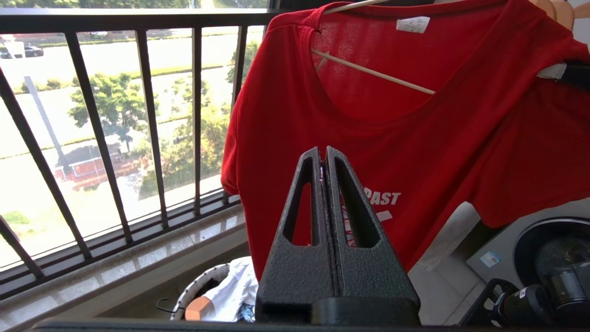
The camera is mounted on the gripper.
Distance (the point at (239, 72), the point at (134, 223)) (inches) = 29.2
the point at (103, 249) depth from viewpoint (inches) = 45.6
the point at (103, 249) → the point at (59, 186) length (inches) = 13.2
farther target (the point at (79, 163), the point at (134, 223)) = point at (134, 223)
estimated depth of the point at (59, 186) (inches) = 36.9
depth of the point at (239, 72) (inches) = 41.3
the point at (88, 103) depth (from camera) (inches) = 32.4
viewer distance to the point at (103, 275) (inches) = 45.3
